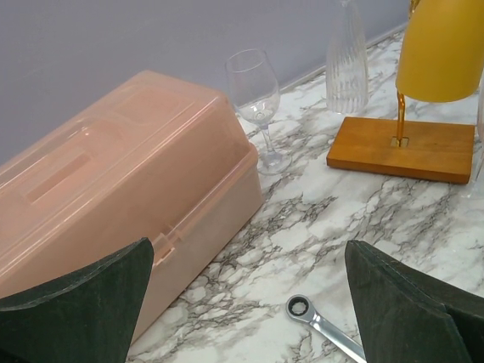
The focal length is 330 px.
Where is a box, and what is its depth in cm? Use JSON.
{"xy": [155, 161], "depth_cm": 36.4}
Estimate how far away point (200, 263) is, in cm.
47.8
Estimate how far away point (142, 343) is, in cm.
44.7
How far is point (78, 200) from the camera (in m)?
0.34
